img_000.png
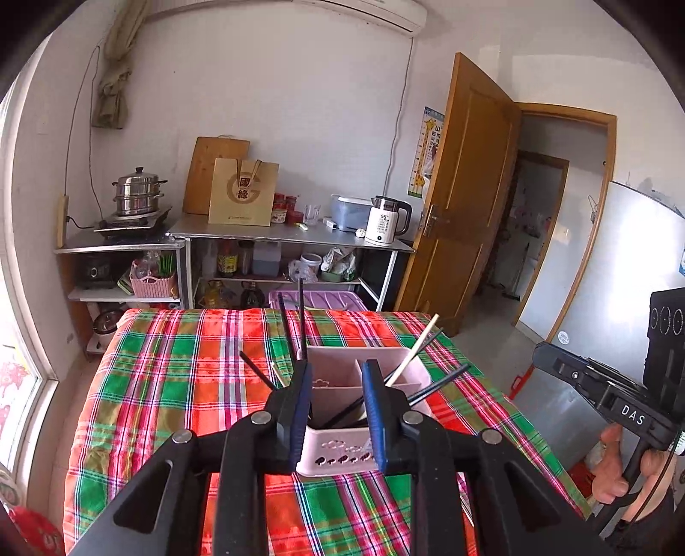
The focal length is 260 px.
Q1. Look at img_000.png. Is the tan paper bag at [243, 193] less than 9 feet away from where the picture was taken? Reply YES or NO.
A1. YES

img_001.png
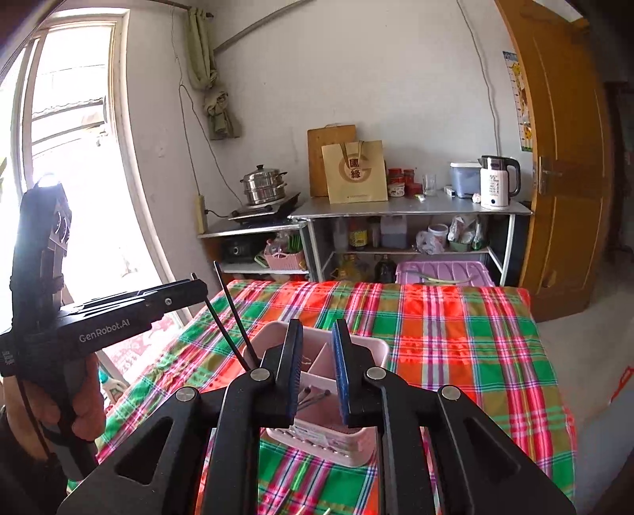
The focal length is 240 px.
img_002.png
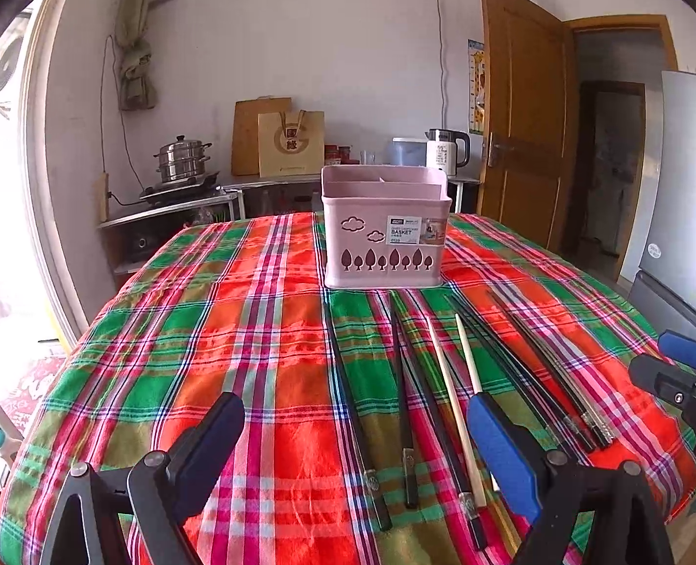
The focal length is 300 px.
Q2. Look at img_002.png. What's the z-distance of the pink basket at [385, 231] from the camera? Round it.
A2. 1 foot from the camera.

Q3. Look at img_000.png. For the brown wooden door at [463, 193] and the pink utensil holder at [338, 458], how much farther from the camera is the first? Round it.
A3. It's 3 feet deeper.

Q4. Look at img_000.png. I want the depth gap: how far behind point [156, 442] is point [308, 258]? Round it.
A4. About 4 feet further away.

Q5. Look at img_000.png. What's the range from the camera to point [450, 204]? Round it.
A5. 4 feet or so.

